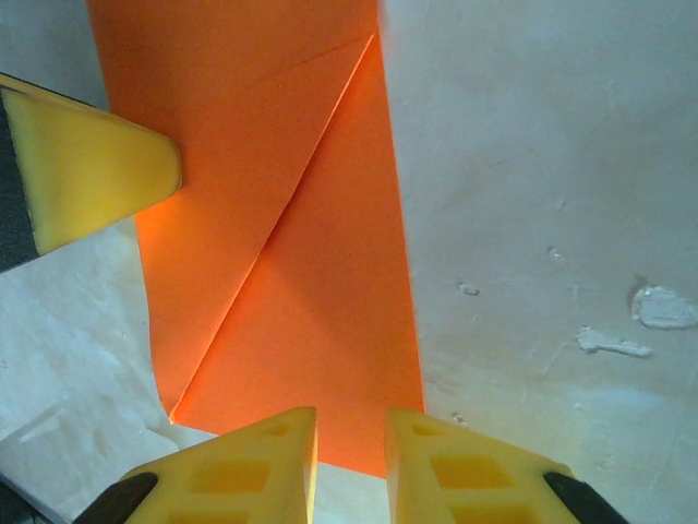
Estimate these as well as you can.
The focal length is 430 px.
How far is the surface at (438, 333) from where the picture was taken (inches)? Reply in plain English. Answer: The z-distance from the camera to the surface at (438, 333) is 3.5 inches.
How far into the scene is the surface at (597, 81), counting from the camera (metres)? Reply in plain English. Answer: The surface at (597, 81) has a depth from the camera of 0.065 metres.
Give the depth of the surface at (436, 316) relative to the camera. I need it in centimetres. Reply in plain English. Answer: The estimated depth of the surface at (436, 316) from the camera is 8.9 centimetres.
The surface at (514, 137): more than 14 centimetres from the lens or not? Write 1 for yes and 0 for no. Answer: 0
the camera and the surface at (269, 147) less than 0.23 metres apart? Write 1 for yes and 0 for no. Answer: 1
